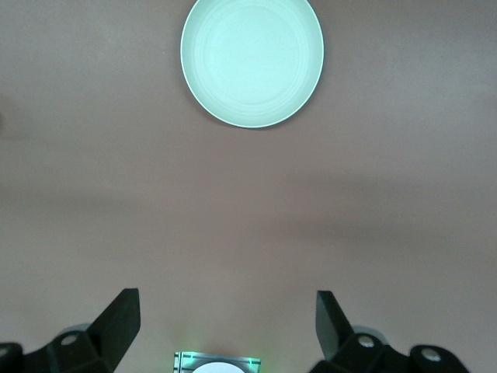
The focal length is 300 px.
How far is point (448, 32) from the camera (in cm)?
48.5
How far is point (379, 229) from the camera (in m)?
0.583
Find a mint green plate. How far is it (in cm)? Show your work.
Location: (252, 54)
Edges: (182, 64), (322, 64)
Size in the image = 322 - 182 = 140 px
Real size ≈ 22.4 cm
Depth = focal length · real size / size in the image = 300 · 22.4 / 140 = 48.0 cm
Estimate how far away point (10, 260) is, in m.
0.595
